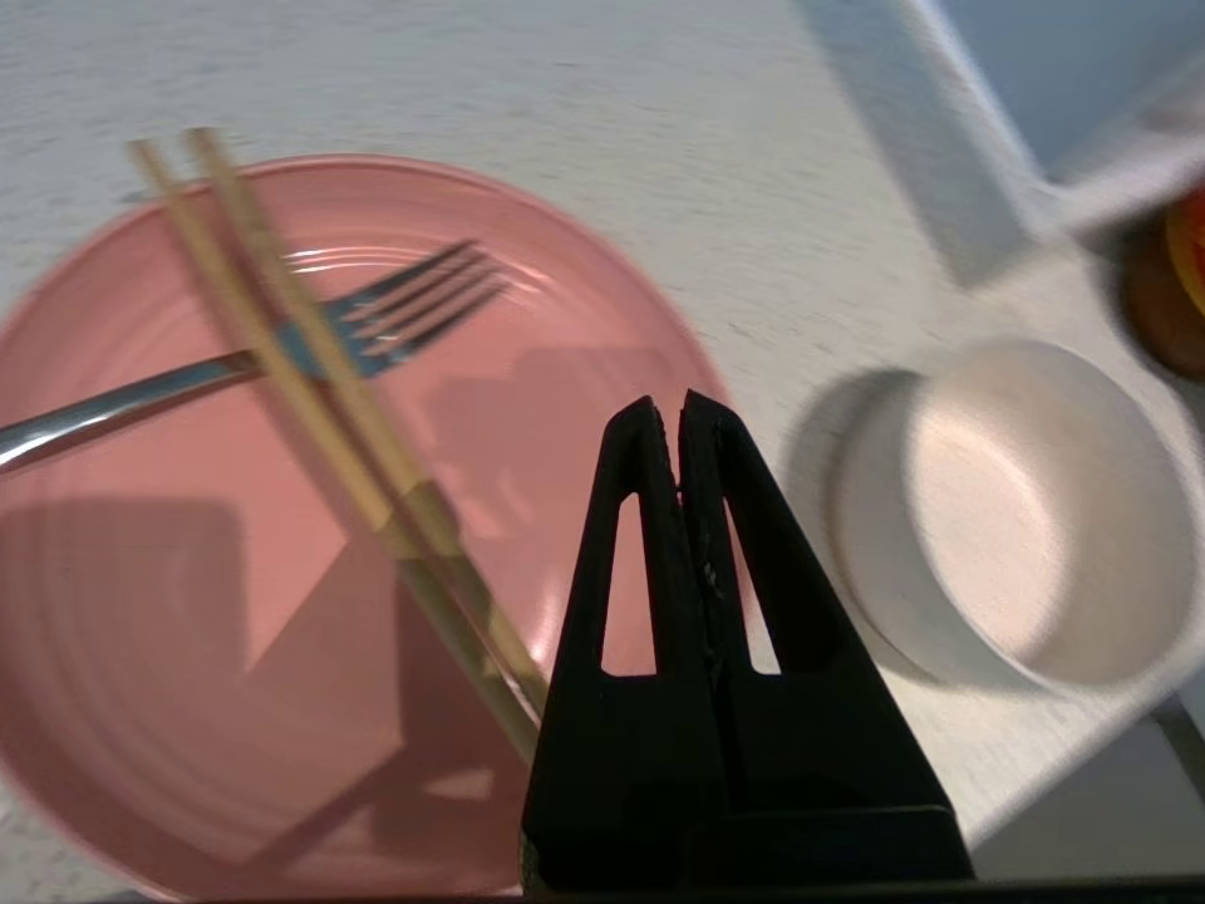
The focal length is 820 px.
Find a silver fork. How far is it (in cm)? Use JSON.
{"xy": [407, 309], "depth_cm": 26.2}
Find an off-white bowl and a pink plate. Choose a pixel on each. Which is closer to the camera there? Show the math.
Off-white bowl: at (1009, 506), depth ≈ 30.2 cm
Pink plate: at (222, 711), depth ≈ 21.0 cm
Compare the depths: 21.0 < 30.2
Answer: pink plate
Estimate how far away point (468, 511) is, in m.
0.25
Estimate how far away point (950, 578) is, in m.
0.29
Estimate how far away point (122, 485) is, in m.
0.22
